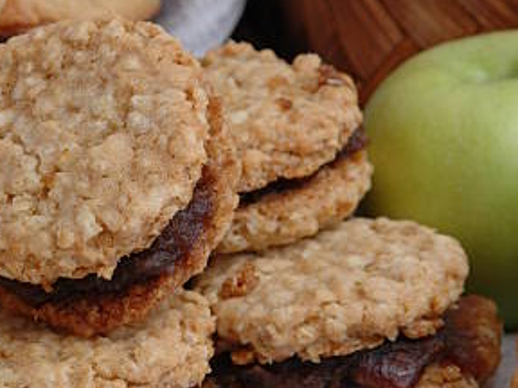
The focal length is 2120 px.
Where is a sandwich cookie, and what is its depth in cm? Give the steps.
Position in the image: (85, 173)
Edges: (42, 320), (128, 26)
Size in pixels = √((128 − 42)² + (320 − 26)²) = 306 px
Physical size ≈ 6.2 cm
Depth = focal length × physical size / size in pixels = 2120 × 6.2 / 306 = 43.0 cm
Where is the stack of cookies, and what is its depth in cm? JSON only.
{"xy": [80, 263], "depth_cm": 41.8}
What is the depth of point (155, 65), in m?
0.43
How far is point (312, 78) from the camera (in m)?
0.49
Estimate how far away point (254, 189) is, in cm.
46.3
